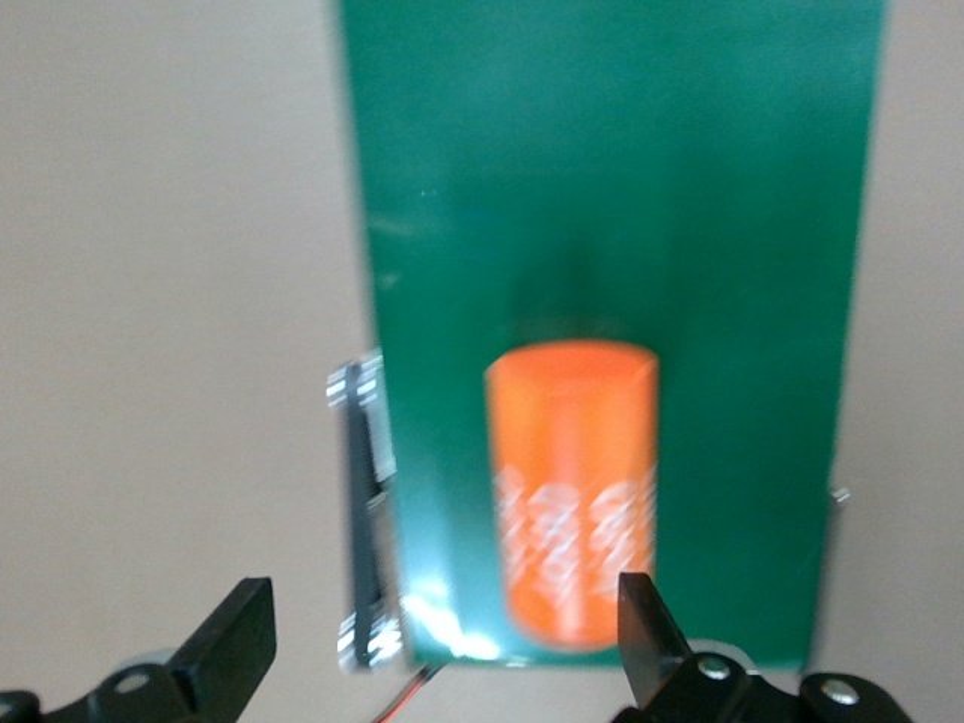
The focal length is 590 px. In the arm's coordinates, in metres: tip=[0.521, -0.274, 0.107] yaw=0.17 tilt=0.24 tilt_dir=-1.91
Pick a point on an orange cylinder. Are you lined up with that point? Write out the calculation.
Orange cylinder: at (571, 490)
Spot straight below the gripper: (471, 508)
Error right in the picture ≈ 0.034 m
Error up in the picture ≈ 0.025 m
Picture right, in the arm's axes = (cos(yaw), sin(yaw)) = (cos(0.17), sin(0.17)) = (0.986, 0.169)
Picture up, in the arm's axes = (-sin(yaw), cos(yaw)) = (-0.169, 0.986)
Move = error right * picture right + error up * picture up = 0.034 * (0.986, 0.169) + 0.025 * (-0.169, 0.986) = (0.029, 0.030) m
Goal = tip + move = (0.521, -0.274) + (0.029, 0.030) = (0.550, -0.244) m
Length of the move = sqrt(0.029^2 + 0.030^2) = 0.042 m
Lined up (within 0.02 m)? 0.042 >= 0.02, so no
